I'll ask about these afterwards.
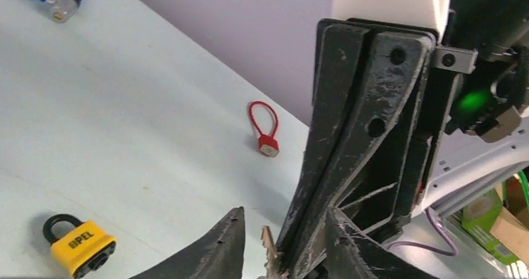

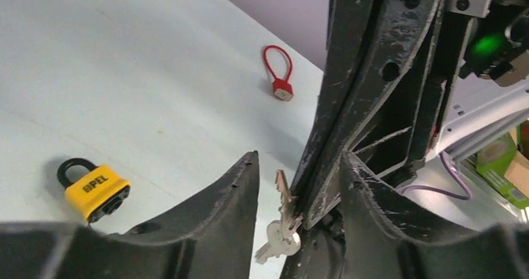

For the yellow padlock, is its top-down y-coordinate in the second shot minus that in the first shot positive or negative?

negative

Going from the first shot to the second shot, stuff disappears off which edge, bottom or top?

top

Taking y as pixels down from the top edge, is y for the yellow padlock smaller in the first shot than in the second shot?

no

